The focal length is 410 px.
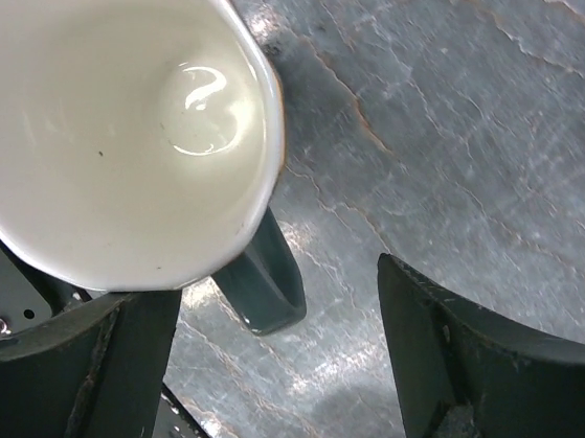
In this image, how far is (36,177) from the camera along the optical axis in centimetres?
11.3

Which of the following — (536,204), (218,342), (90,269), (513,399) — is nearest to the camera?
(513,399)

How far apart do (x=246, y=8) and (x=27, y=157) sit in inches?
4.77

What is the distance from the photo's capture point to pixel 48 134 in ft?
0.389

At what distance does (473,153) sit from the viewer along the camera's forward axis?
0.205m

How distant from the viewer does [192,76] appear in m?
0.179

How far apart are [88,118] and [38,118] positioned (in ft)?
0.071

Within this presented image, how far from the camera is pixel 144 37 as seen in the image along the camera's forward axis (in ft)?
0.438

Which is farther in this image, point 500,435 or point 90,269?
point 90,269

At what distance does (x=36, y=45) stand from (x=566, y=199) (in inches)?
9.30

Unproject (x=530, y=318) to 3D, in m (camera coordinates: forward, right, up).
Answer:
(0.233, 0.134, -0.056)

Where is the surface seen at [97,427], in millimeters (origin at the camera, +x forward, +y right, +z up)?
(85, -41, -44)

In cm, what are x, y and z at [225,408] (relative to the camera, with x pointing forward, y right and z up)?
(25.5, -4.2, -11.9)

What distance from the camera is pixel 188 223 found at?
0.133 m

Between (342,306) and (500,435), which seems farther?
(342,306)

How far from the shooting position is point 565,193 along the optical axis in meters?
0.211

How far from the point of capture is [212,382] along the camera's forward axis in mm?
250

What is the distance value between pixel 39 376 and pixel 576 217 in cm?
24.2

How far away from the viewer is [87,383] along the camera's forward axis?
8.0cm

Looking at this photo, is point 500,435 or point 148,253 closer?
point 500,435

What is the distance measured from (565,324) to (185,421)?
0.234 m

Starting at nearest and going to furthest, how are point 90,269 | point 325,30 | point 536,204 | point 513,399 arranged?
1. point 513,399
2. point 90,269
3. point 325,30
4. point 536,204

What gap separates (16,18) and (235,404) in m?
0.231
